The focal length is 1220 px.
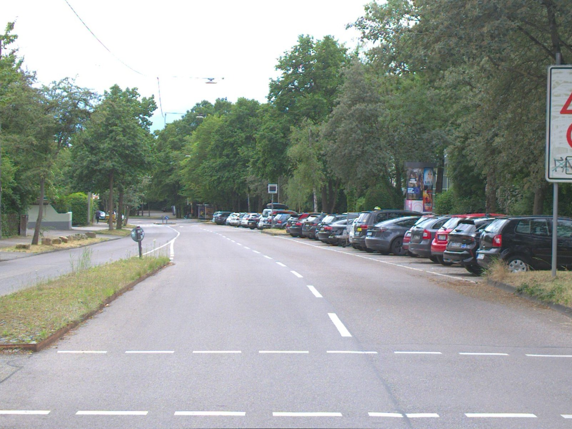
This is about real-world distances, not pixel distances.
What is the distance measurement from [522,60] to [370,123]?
43.0 metres

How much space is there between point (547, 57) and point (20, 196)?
1596 inches

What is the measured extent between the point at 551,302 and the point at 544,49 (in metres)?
7.32

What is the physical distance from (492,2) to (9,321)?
992cm

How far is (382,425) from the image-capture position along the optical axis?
8.60 m

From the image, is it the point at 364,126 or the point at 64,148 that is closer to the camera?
the point at 64,148

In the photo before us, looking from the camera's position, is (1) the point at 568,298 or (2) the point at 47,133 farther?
(2) the point at 47,133

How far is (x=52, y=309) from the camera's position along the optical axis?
1637cm

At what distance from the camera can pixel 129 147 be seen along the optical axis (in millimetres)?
79254

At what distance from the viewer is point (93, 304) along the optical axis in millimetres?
16979

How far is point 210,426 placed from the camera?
8422mm

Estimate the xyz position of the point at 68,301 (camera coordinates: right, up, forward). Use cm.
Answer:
(-318, -125, 1782)

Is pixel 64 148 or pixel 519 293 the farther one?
pixel 64 148

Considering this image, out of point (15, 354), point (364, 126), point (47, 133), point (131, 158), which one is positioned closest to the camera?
point (15, 354)

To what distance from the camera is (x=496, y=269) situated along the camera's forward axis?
24628 mm

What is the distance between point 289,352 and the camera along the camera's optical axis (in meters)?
12.8

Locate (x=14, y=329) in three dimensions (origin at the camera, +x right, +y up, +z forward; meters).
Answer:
(-3.06, -1.29, 13.79)

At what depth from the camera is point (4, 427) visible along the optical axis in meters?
8.38

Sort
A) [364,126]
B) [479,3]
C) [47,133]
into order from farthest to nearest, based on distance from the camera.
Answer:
[364,126]
[47,133]
[479,3]

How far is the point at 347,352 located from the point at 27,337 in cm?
344

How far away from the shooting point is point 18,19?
29929mm

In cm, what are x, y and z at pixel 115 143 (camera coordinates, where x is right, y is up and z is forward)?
(-1098, 455, 7870)

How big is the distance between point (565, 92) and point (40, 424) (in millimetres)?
14749
